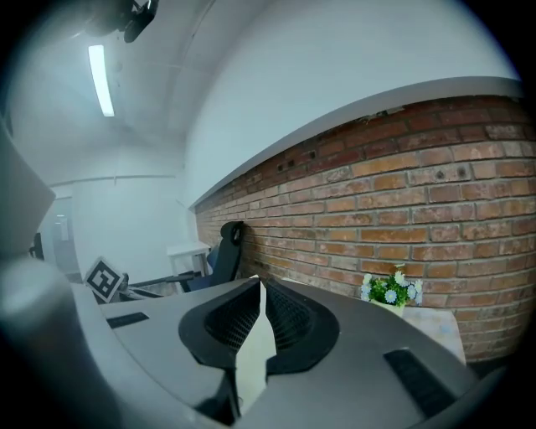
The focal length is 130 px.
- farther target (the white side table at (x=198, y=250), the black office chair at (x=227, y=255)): the white side table
